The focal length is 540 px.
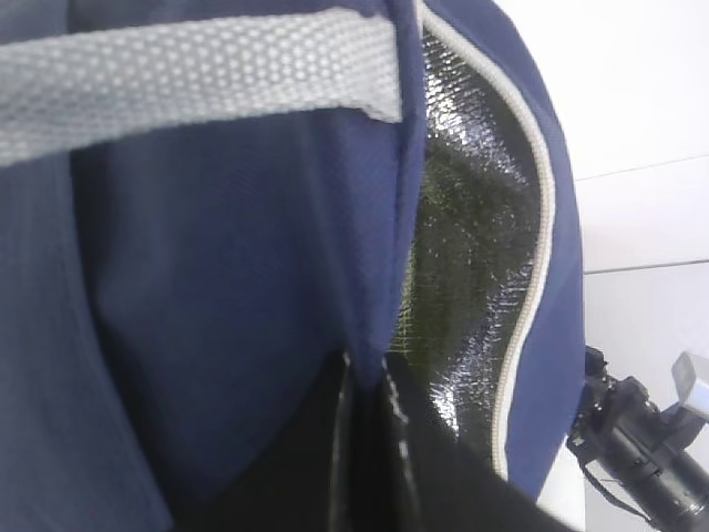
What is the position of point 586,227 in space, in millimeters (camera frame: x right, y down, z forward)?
(425, -37, 1005)

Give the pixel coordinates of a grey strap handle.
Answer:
(199, 67)

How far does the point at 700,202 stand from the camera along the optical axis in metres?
0.883

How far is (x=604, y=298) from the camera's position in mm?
1031

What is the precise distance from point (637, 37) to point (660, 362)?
58.0 cm

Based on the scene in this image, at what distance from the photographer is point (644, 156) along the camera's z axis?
2.716 feet

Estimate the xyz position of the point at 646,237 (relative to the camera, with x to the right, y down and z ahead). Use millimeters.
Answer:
(526, -18, 991)

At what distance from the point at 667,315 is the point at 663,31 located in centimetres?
53.3

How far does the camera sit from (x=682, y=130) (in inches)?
30.27

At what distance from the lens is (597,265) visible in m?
1.100

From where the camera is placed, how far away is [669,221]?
3.079 ft

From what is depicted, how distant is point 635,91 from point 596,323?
1.516 feet

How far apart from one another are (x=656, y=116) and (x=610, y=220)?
0.823 ft

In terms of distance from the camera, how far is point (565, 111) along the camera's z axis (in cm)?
78.8

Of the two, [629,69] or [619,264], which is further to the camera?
[619,264]

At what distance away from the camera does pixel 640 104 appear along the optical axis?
2.456ft

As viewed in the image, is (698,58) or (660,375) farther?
(660,375)
